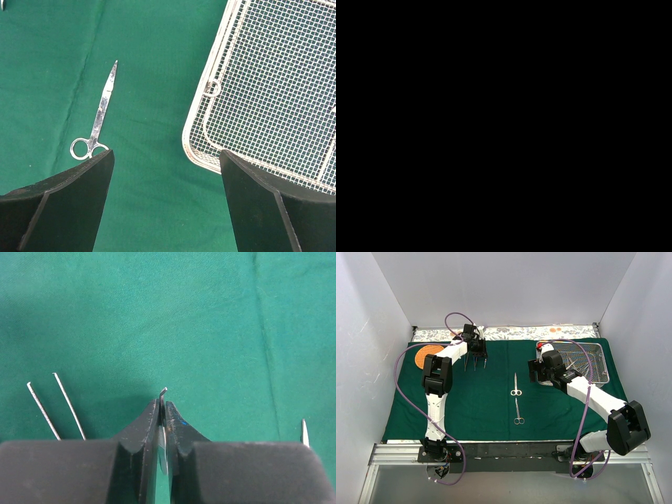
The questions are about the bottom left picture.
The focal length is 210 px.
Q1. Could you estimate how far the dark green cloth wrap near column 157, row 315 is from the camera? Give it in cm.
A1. 14.7 cm

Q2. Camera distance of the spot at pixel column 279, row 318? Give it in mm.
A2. 186 mm

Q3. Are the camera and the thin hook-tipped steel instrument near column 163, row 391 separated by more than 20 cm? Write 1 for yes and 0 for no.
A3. 0

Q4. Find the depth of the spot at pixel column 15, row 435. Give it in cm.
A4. 13.3 cm

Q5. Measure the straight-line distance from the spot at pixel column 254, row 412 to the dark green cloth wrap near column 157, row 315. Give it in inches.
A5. 5.2 in

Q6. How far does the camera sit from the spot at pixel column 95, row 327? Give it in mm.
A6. 135 mm

